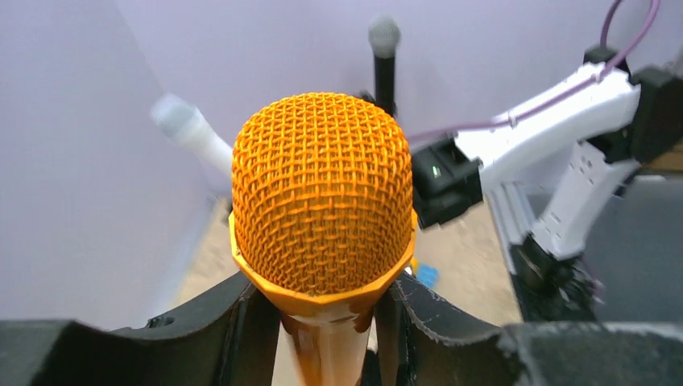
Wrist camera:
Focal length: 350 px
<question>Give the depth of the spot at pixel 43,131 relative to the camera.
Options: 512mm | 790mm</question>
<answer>512mm</answer>
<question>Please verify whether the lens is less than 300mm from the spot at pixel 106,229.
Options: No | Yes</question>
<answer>No</answer>
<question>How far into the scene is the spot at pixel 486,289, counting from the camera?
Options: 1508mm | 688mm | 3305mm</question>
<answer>688mm</answer>
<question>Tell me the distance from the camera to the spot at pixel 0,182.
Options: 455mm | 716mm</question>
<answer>455mm</answer>
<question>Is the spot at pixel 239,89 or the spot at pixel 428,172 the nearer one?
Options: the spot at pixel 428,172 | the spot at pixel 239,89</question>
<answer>the spot at pixel 428,172</answer>
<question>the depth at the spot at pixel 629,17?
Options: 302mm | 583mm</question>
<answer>583mm</answer>
